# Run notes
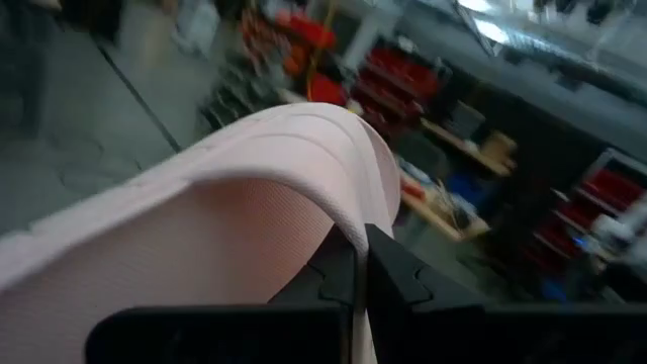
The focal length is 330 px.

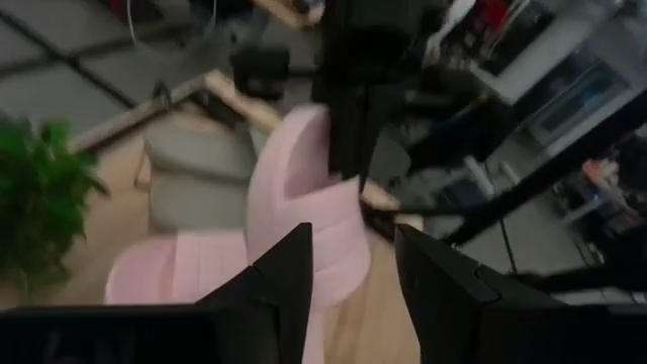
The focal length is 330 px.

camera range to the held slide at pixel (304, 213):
0.19 m
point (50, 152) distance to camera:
0.32 m
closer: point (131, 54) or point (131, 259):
point (131, 259)
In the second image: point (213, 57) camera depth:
2.69 m
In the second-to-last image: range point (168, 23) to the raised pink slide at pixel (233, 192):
5.41 m
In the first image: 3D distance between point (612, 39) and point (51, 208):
4.81 m
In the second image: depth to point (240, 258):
0.36 m
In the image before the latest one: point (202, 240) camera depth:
0.13 m
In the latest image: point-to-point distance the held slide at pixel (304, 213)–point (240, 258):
0.20 m
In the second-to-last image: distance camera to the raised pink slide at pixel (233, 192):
0.14 m
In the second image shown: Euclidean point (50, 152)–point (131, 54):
2.26 m
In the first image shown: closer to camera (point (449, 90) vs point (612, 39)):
point (612, 39)
